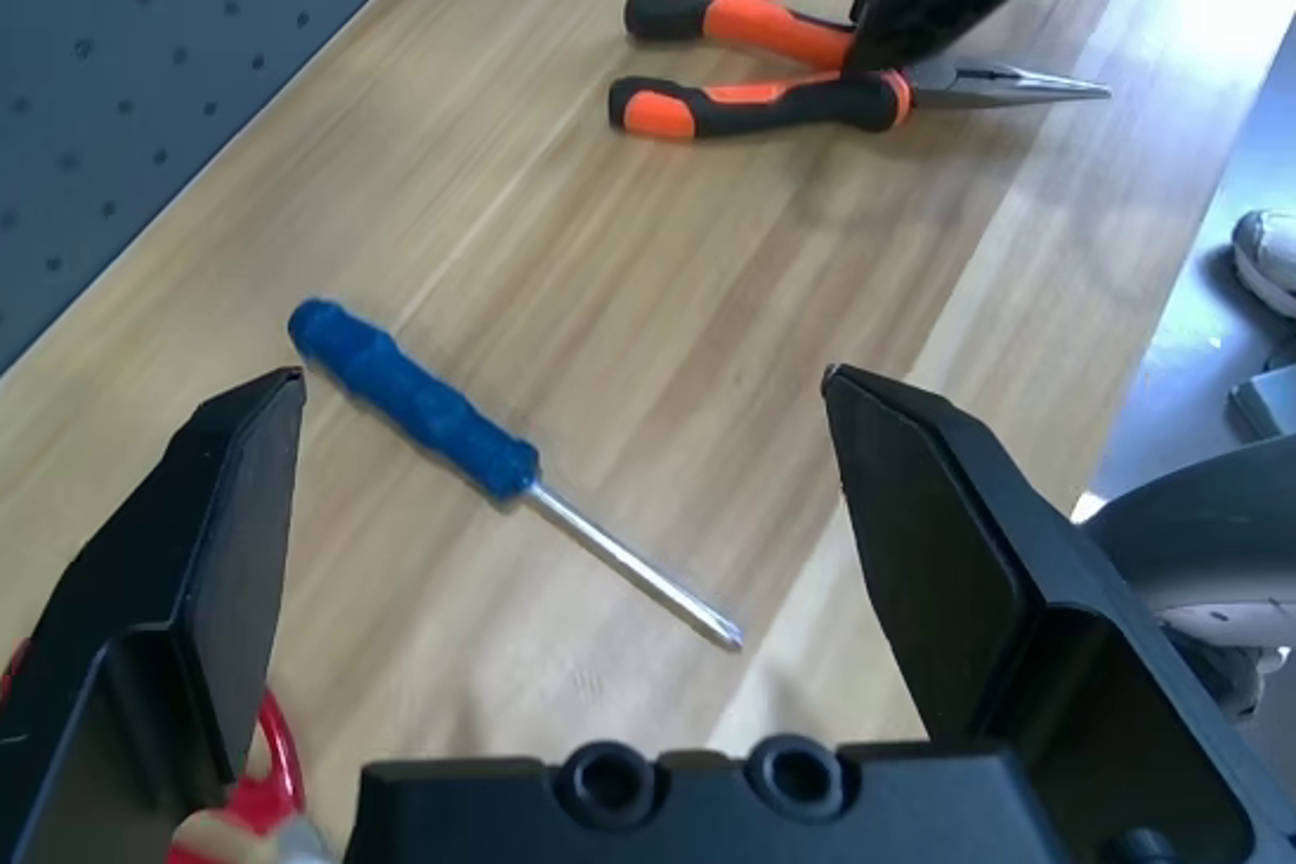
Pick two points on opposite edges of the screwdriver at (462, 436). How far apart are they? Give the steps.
Real span ≈ 15.4 cm
Endpoints: (298, 310), (737, 649)
Span in the image = √((737 − 298)² + (649 − 310)²) = 555 px
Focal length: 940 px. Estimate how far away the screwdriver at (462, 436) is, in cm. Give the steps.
Distance = focal length × real span / span in the image = 940 × 15.4 / 555 = 26.1 cm
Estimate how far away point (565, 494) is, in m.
0.265
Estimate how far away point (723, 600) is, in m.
0.249
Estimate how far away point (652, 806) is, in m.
0.060
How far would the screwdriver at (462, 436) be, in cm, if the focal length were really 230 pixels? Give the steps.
Distance = focal length × real span / span in the image = 230 × 15.4 / 555 = 6.4 cm
